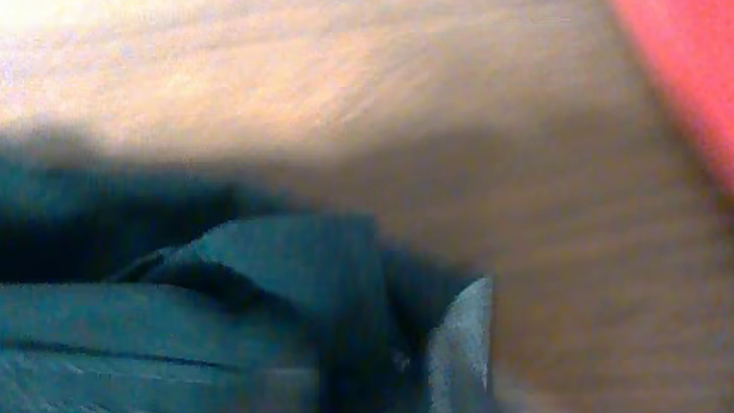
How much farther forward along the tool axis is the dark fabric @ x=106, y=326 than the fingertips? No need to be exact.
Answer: ~2 inches
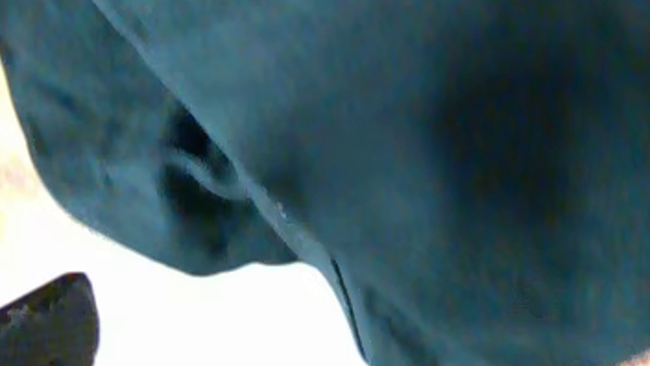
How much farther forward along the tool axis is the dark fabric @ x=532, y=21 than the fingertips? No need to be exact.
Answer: ~1 inch
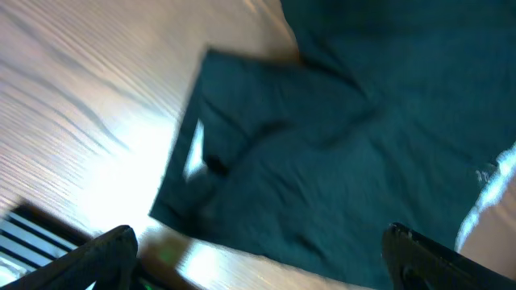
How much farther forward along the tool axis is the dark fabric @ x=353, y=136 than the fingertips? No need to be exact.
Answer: ~11 inches
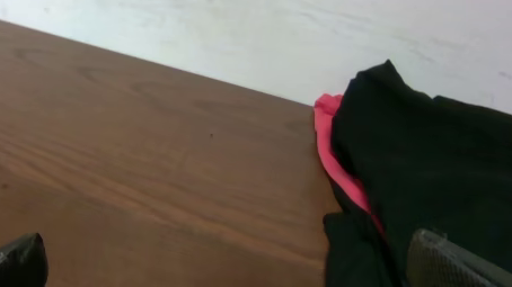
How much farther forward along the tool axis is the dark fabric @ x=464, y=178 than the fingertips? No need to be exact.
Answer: ~11 inches
